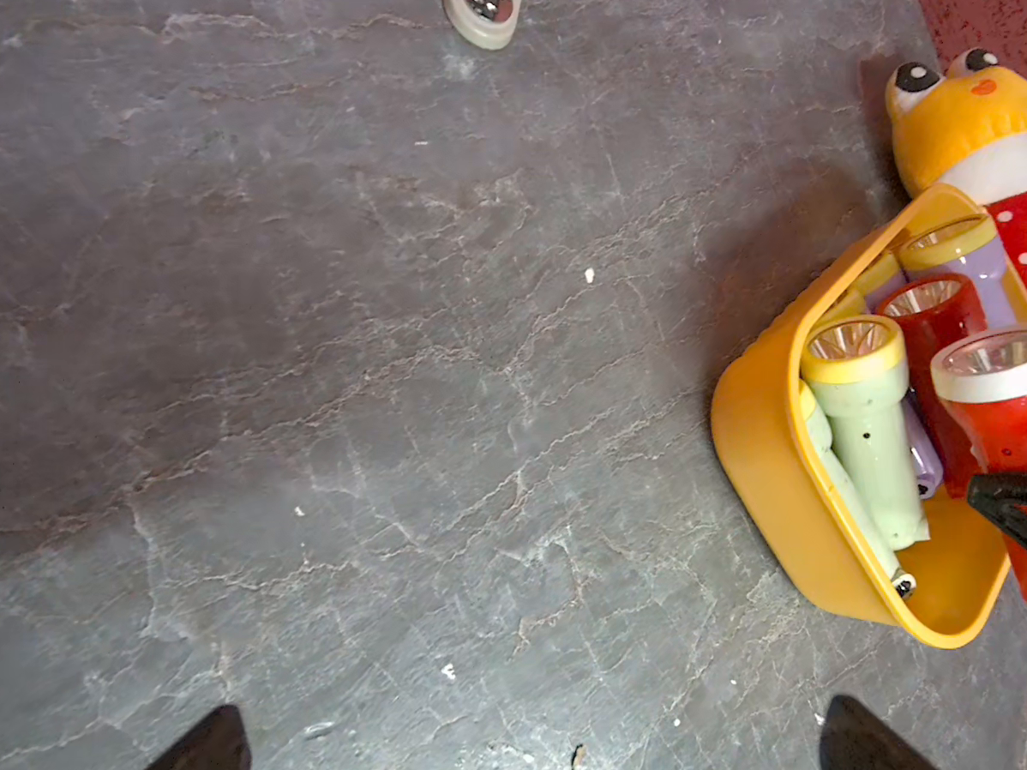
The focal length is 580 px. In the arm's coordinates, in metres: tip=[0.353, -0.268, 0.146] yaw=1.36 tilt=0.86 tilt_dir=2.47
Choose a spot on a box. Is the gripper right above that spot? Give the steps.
Box: at (785, 464)
Going straight down, the gripper lands at: (366, 648)
Gap right in the picture ≈ 0.168 m
Gap up in the picture ≈ 0.068 m
Picture right, in the arm's axes = (cos(yaw), sin(yaw)) = (cos(1.36), sin(1.36)) = (0.209, 0.978)
Picture up, in the arm's axes = (-sin(yaw), cos(yaw)) = (-0.978, 0.209)
Move = gap right × picture right + gap up × picture up = 0.168 × (0.209, 0.978) + 0.068 × (-0.978, 0.209) = (-0.031, 0.179) m
New position = tip + move = (0.353, -0.268) + (-0.031, 0.179) = (0.322, -0.089) m
Length of the move = √((-0.031)² + 0.179²) = 0.182 m
Lined up (within 0.02 m)? 0.182 ≥ 0.02, so no
